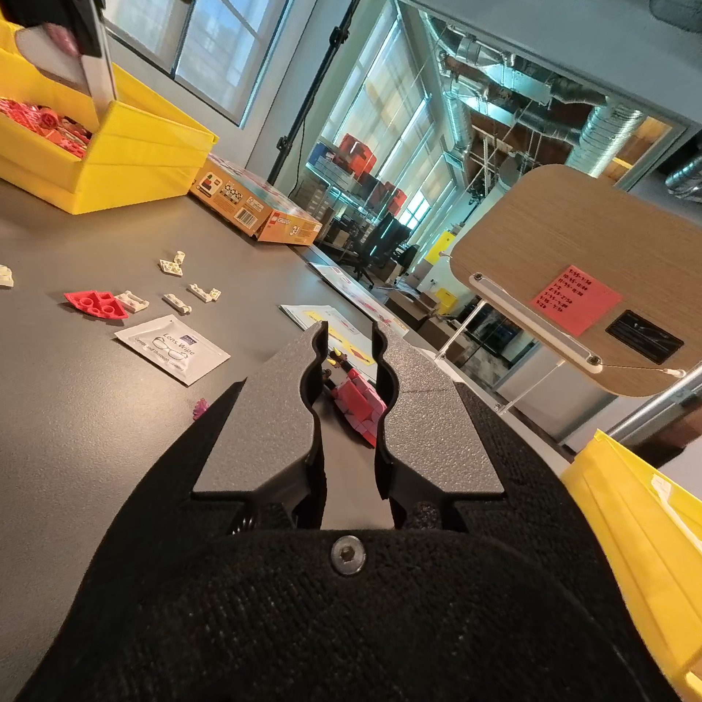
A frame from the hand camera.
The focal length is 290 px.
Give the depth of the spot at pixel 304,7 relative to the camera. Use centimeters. Maybe 271.1 cm.
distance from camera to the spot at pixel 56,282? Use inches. 7.5 in, roughly.
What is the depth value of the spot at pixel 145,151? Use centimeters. About 29.1 cm from the camera.
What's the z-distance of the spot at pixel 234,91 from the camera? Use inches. The camera is 112.1 in from the spot at pixel 234,91.
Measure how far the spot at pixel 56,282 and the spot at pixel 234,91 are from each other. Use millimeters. 3741 mm
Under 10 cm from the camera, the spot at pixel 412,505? yes
